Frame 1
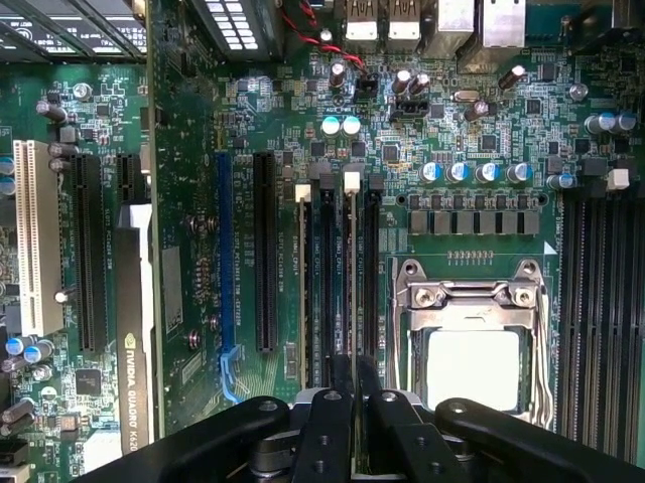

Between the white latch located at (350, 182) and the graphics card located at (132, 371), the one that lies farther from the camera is the white latch.
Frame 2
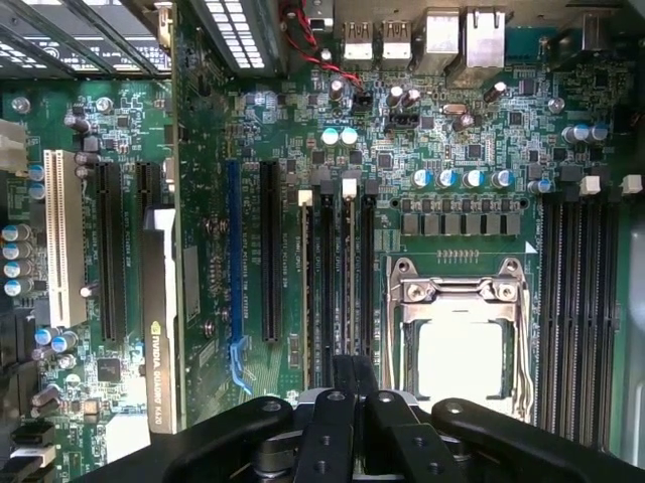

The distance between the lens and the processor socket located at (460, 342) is 20 centimeters.
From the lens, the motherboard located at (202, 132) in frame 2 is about 15 centimeters away.
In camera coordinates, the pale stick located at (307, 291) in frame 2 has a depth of 20 centimeters.
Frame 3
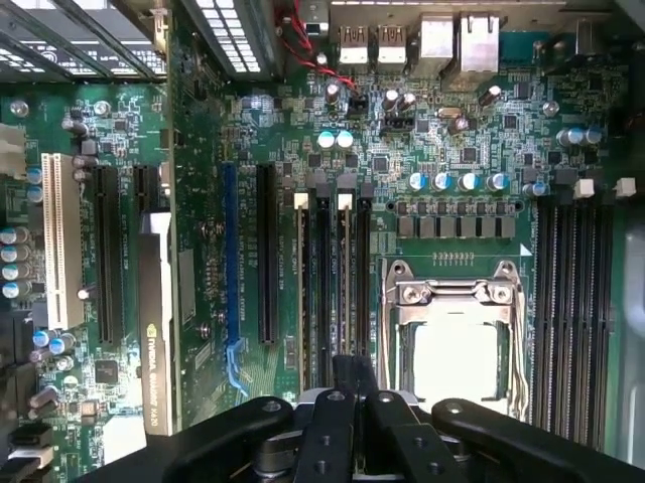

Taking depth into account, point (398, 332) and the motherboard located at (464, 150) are 10 centimeters apart.
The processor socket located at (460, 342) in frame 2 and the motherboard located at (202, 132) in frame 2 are 16 centimeters apart.
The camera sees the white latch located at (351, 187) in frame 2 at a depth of 18 centimeters.
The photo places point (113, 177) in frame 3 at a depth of 20 centimeters.
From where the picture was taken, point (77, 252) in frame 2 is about 20 centimeters away.
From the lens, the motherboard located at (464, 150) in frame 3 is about 20 centimeters away.
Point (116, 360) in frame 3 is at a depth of 21 centimeters.
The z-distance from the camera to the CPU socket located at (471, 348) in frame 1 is 18 centimeters.
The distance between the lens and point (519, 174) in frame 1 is 18 centimeters.
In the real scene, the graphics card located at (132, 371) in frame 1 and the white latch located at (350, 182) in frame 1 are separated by 11 centimeters, point to point.
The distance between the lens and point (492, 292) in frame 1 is 18 centimeters.
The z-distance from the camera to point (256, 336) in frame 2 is 21 centimeters.
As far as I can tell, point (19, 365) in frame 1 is 18 centimeters from the camera.
